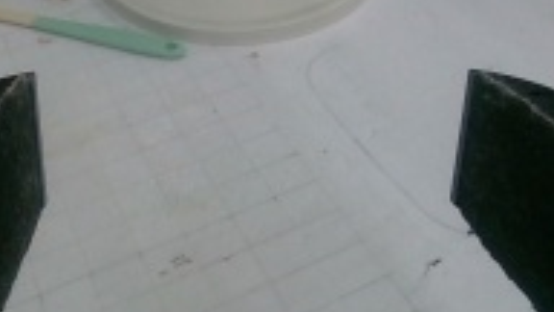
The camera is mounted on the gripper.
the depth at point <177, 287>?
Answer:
27.9 centimeters
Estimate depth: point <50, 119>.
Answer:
34.2 centimeters
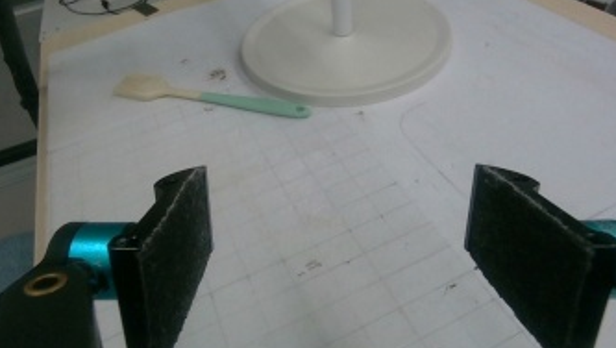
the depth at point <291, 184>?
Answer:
29.2 centimeters
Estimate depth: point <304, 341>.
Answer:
21.5 centimeters
